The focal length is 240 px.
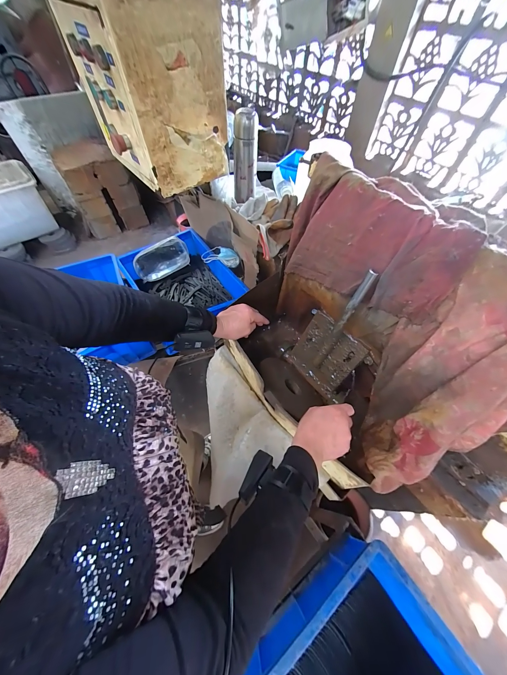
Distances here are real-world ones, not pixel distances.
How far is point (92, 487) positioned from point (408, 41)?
9.770 feet

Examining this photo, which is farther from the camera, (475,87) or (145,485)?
(475,87)

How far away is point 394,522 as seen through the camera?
1.092 metres

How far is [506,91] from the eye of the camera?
1.371 meters

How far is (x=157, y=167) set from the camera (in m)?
0.498

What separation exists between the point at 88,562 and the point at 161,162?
0.618 metres

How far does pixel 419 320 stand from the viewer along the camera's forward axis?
1.400 ft

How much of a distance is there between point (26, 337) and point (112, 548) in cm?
17.1

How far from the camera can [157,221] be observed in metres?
2.135

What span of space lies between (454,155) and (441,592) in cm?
260.9

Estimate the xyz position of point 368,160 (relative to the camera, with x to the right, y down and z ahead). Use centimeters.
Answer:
(108.5, -168.2, 218.5)

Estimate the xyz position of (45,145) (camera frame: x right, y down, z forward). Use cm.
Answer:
(-148.4, -138.1, 167.6)

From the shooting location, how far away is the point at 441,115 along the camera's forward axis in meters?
1.685

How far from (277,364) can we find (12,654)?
22.20 inches

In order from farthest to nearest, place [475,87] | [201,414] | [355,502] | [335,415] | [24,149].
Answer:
[24,149] > [475,87] > [201,414] > [355,502] > [335,415]

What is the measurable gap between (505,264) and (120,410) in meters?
0.570

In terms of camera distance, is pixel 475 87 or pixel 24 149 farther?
pixel 24 149

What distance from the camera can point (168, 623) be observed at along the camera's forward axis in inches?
8.03

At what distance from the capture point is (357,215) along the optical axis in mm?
480

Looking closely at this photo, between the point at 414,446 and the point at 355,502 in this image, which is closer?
the point at 414,446

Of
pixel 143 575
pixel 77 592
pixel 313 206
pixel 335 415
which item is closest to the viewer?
pixel 77 592

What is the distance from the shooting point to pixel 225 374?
2.089 feet

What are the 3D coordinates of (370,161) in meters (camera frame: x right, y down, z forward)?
(1.098, -1.659, 2.166)
